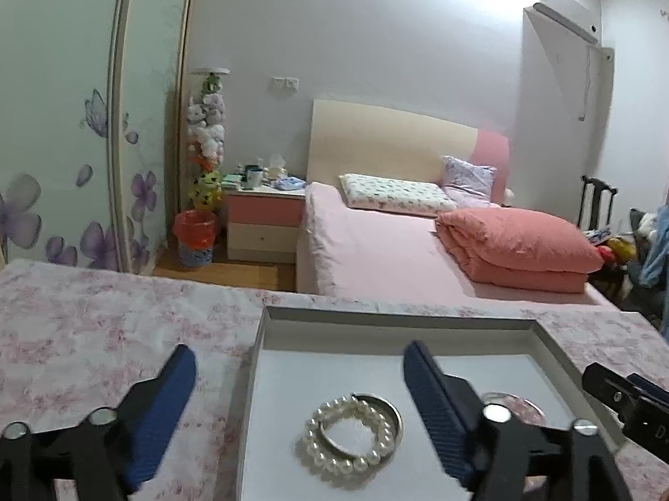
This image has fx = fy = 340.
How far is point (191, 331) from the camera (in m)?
0.318
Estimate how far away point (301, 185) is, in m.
1.995
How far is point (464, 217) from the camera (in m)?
1.288
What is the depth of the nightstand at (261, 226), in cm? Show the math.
Actual size ≈ 45.4 cm
Edges: (260, 261), (264, 186)
Size in the image = √((264 - 260)² + (261 - 186)²) = 75 px
Distance from the camera = focal length × actual size / size in the image = 340 × 45.4 / 75 = 205.8 cm
